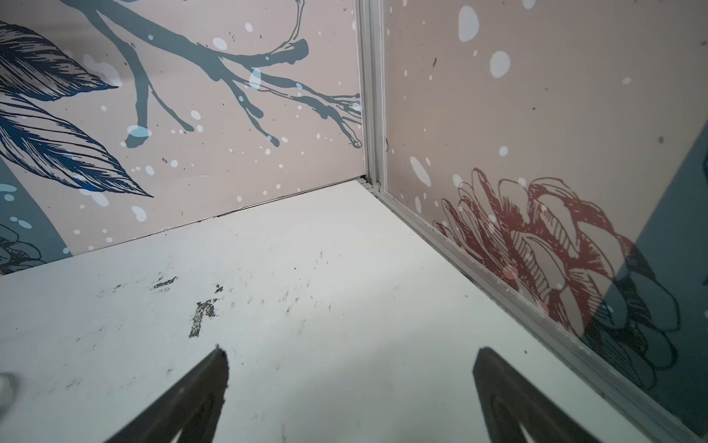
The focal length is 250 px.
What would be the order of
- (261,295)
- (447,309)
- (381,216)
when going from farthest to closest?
(381,216), (261,295), (447,309)

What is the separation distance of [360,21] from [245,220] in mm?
385

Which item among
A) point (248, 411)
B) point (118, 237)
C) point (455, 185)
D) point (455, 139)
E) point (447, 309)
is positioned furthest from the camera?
point (118, 237)

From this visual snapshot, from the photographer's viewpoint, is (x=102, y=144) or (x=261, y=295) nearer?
(x=261, y=295)

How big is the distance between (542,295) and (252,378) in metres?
0.317

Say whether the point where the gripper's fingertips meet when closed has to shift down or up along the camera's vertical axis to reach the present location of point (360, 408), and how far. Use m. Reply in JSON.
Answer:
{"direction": "down", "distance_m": 0.085}

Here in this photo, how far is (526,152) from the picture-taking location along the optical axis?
258 millimetres

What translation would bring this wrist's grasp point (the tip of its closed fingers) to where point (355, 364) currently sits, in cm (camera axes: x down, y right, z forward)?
(6.9, 0.3, 12.1)

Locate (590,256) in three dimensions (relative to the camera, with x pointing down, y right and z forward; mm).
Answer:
(34, 221, 231)

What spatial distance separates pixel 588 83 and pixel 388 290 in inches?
9.56

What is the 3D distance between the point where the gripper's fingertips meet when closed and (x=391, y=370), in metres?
0.138

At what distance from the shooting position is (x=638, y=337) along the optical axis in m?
0.214

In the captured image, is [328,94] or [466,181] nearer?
[466,181]

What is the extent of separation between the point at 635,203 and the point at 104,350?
0.488 m

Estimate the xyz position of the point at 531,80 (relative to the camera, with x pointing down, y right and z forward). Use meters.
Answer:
(-0.120, 0.168, 0.233)

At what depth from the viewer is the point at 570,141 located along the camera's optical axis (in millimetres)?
219

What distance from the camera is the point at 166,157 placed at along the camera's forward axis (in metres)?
0.428

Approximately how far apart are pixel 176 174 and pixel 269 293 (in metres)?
0.308

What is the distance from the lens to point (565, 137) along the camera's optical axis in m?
0.222

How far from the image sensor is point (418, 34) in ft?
1.151

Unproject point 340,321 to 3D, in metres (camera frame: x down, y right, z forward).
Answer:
(0.098, -0.013, 0.251)

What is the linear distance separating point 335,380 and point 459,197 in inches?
11.02

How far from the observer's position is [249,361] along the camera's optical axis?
225 millimetres

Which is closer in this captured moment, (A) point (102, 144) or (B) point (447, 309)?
(B) point (447, 309)

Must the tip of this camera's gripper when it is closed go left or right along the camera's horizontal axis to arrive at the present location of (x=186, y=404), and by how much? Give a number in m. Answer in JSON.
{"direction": "left", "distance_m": 0.046}

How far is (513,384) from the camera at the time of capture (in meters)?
0.074

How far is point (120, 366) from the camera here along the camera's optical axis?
231 millimetres
